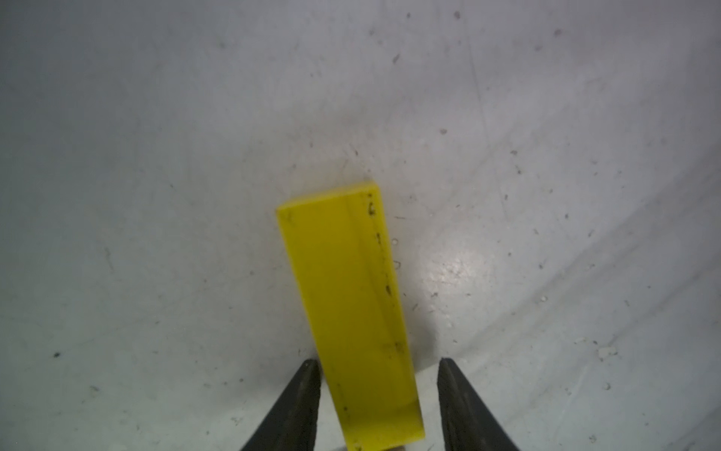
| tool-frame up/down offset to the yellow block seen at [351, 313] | Up: 3.2 cm |
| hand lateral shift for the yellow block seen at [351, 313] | Left: 0.7 cm |
